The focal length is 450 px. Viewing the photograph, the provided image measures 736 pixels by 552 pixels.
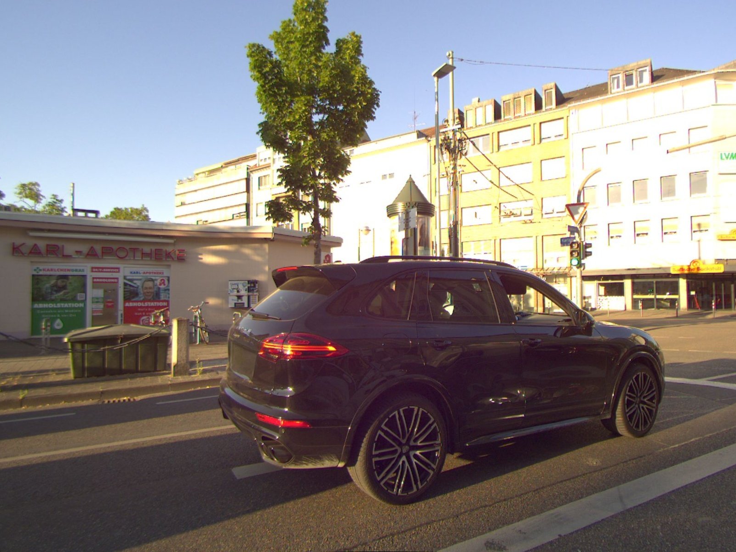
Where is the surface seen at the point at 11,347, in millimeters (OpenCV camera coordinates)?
(-9393, 1817, 12341)

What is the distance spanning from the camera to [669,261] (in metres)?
32.5

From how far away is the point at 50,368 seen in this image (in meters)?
8.71

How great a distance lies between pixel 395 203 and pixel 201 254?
320 inches

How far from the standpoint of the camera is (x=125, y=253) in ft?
56.1

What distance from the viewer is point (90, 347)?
325 inches

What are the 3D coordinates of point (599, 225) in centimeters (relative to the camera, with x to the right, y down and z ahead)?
(1850, -386, 3546)

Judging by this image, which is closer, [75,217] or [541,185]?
[75,217]

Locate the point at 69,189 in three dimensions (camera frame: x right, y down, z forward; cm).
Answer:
(-2481, -688, 3876)

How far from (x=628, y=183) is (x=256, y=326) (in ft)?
125

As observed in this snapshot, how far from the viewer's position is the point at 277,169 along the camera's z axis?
33.6 ft

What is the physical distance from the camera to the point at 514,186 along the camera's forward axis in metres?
39.7

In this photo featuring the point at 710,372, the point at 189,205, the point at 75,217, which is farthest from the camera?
the point at 189,205

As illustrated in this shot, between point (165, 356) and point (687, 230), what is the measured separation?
3557cm

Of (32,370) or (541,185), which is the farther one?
(541,185)

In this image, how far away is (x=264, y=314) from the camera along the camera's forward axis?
327 cm

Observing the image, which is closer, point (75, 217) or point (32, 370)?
point (32, 370)

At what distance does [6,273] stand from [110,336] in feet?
32.2

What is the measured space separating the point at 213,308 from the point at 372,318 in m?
16.2

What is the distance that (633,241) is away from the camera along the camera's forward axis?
3402 centimetres

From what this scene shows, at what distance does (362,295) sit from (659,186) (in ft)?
142

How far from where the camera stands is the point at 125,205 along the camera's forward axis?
77117 mm

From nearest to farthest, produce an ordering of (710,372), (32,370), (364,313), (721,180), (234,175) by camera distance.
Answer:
(364,313), (710,372), (32,370), (721,180), (234,175)
